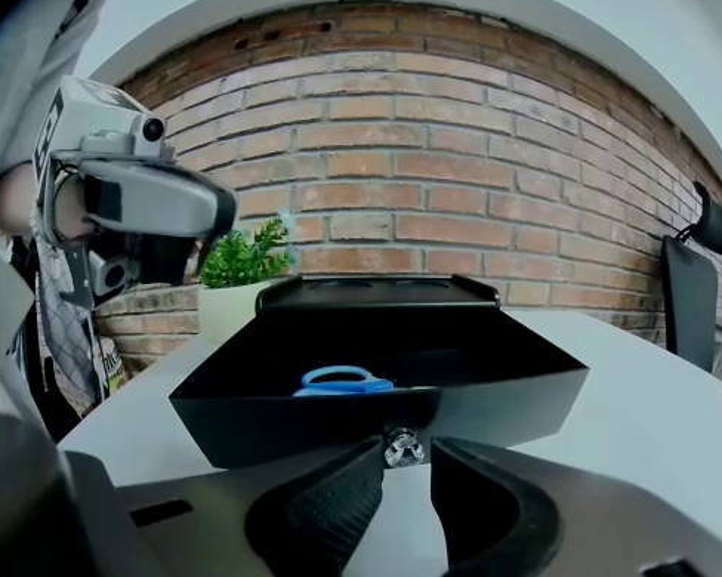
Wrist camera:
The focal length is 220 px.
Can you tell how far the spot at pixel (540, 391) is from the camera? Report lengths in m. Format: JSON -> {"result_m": 0.100}
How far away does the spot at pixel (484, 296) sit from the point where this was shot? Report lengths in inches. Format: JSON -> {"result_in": 8.7}
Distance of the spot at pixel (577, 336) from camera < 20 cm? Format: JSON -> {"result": false}
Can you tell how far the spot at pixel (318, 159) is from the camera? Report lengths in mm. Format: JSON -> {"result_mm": 418}
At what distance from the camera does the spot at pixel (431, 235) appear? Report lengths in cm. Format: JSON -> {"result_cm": 42.2}
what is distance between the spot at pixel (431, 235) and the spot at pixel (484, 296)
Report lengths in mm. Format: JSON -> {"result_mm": 230}
